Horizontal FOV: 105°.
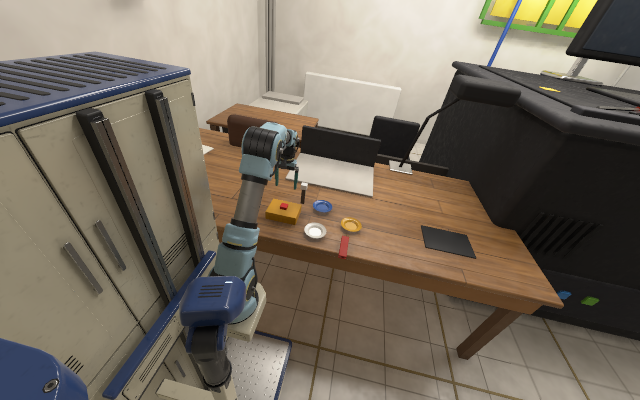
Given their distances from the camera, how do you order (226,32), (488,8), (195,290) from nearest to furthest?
(195,290), (226,32), (488,8)

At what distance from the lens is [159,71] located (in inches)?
21.35

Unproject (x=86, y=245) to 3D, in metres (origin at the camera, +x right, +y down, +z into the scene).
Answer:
(-0.417, 0.081, 0.442)

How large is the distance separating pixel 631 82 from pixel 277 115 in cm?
479.5

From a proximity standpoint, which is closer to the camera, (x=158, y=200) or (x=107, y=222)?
(x=107, y=222)

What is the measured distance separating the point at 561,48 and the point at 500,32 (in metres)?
0.828

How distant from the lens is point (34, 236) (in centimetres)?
35.8

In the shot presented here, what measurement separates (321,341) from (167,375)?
94.0cm

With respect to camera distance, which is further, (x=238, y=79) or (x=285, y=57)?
(x=285, y=57)

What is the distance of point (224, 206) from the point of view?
1.296m

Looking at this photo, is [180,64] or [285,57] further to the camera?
[285,57]

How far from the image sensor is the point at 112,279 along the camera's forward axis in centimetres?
50.8

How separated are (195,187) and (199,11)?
2.446 m

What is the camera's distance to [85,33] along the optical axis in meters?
1.430

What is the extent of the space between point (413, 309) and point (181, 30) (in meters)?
2.944

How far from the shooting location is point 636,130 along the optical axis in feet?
3.372

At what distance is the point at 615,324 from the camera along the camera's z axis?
169.2 cm

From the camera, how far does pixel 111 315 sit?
52.4 centimetres

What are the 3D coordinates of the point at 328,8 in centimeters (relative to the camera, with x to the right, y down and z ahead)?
(12.1, -271.8, 350.6)

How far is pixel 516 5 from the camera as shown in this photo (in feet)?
9.819

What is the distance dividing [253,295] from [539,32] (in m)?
4.514

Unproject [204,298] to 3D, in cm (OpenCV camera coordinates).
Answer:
(-18.1, 15.5, 38.8)

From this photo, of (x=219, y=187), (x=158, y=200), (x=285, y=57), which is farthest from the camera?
(x=285, y=57)
